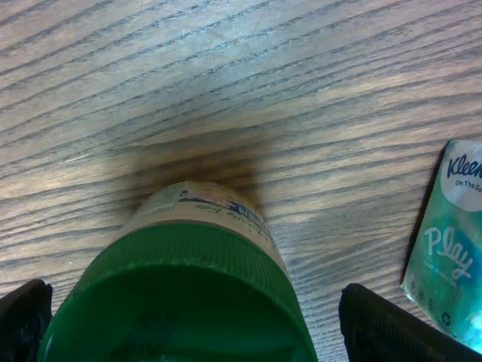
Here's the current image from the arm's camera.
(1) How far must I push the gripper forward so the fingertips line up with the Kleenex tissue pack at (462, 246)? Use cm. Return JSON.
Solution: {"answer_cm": 2.8}
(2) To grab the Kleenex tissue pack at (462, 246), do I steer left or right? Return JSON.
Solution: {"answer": "right"}
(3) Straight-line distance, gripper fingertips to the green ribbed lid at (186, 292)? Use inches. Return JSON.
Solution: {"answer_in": 1.1}
